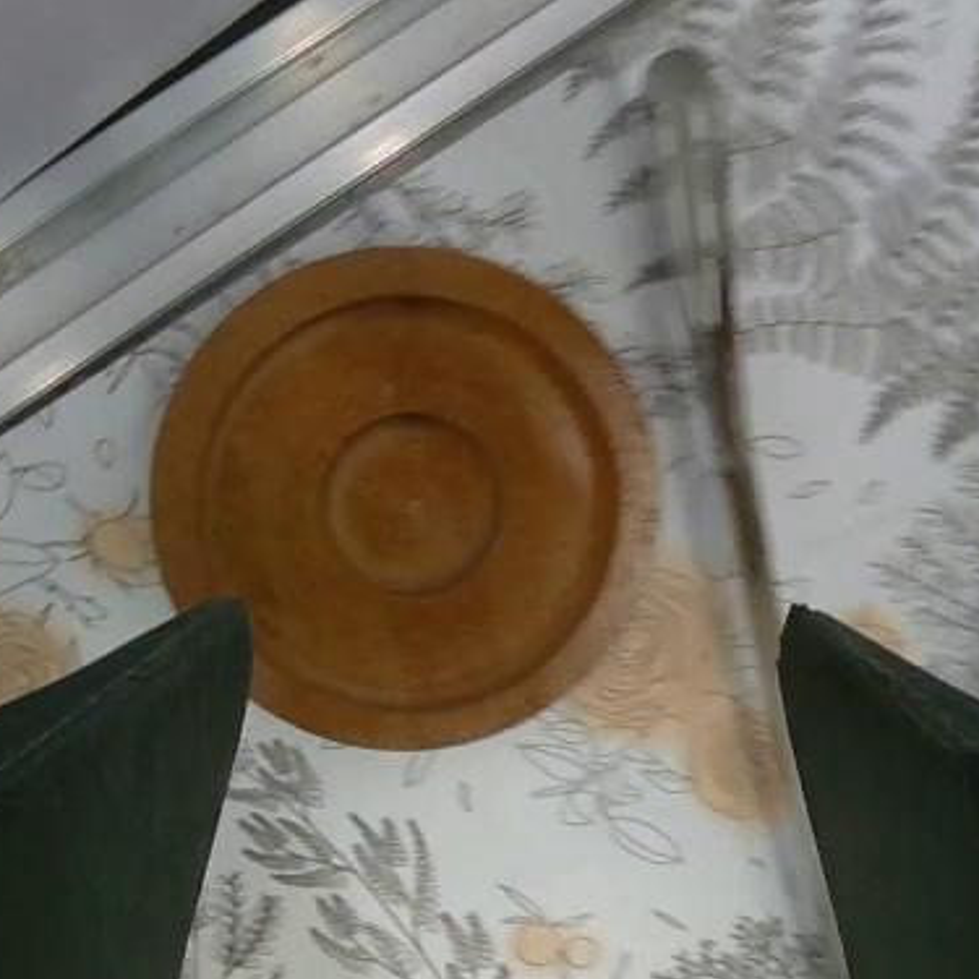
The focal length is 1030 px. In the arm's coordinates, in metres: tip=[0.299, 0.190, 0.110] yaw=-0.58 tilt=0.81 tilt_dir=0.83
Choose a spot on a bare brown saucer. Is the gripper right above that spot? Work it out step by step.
Bare brown saucer: at (403, 494)
Going straight down, the gripper lands at: (461, 561)
Error right in the image ≈ -0.013 m
Error up in the image ≈ 0.014 m
Image right, in the arm's axes = (cos(yaw), sin(yaw)) = (cos(-0.58), sin(-0.58)) = (0.836, -0.548)
Image up, in the arm's axes = (-sin(yaw), cos(yaw)) = (0.548, 0.836)
Move = error right × image right + error up × image up = -0.013 × (0.836, -0.548) + 0.014 × (0.548, 0.836) = (-0.003, 0.019) m
Target = tip + move = (0.299, 0.190) + (-0.003, 0.019) = (0.296, 0.209) m
Distance to move = √((-0.003)² + 0.019²) = 0.019 m
Lined up (within 0.02 m)? 0.019 < 0.02, so yes
